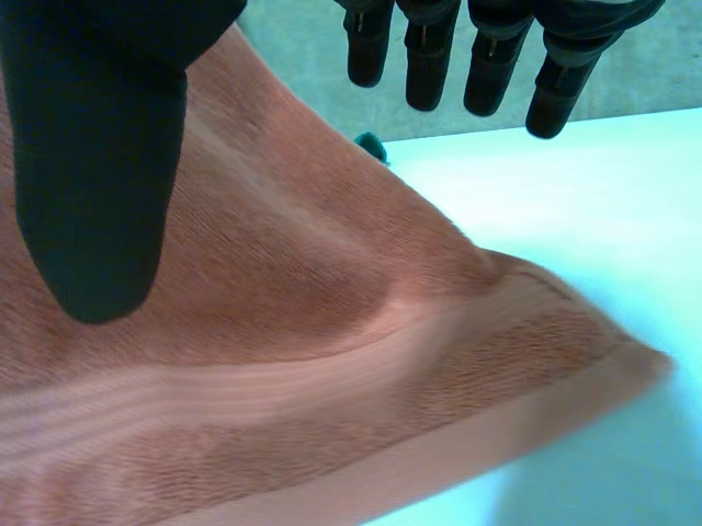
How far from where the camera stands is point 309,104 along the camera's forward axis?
0.795 meters

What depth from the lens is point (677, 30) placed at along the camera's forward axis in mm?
473

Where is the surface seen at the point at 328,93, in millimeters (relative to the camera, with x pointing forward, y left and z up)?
(762, 33, 293)

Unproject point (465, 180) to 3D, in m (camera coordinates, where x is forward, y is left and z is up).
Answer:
(0.477, -0.131, 0.088)

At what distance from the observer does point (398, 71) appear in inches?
26.52

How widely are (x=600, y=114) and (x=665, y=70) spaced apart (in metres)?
0.077

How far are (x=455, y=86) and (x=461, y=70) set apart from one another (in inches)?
0.87

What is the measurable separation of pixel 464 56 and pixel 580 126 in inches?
7.53

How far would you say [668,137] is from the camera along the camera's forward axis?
1.411ft

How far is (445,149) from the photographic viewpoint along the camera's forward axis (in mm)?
601

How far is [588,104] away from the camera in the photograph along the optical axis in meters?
0.551

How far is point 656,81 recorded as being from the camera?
503 mm

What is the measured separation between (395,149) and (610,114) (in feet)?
0.946

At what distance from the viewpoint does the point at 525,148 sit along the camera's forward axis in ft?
1.701

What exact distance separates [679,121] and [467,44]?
279mm

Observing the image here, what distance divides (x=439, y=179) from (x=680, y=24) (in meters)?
0.308

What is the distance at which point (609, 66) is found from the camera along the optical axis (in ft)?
1.709

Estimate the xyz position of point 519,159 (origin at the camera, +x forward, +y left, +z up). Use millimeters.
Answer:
(490, -196, 114)
